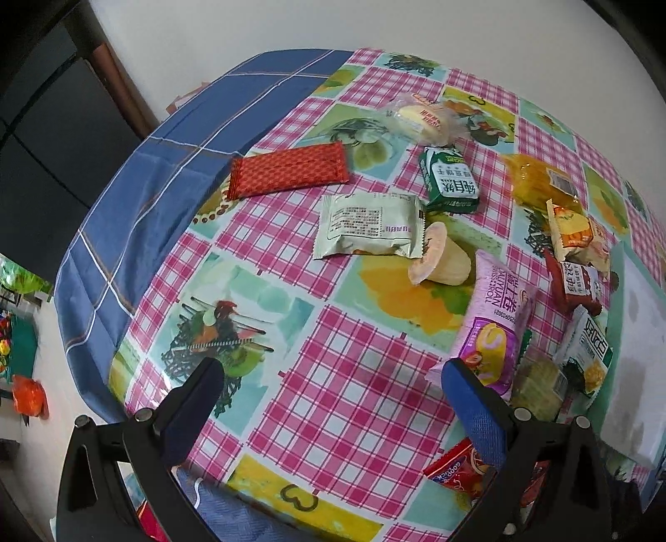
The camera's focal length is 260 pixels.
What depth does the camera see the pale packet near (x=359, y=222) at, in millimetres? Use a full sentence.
The pale packet near (x=359, y=222) sits 189 millimetres from the camera.

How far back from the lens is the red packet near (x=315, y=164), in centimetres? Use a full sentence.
From the lens, the red packet near (x=315, y=164) is about 22.5 centimetres away.

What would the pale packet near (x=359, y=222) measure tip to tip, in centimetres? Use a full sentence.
At its longest, the pale packet near (x=359, y=222) measures roughly 8.5 centimetres.

